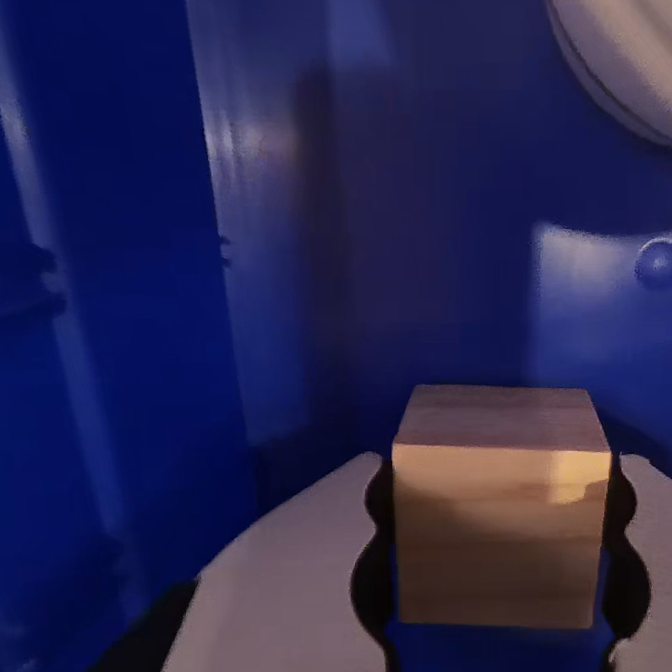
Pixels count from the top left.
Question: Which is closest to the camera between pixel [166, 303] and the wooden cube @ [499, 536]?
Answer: The wooden cube @ [499, 536].

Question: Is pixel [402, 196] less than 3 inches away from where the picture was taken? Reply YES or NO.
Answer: NO.

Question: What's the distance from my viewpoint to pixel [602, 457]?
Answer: 110 millimeters.

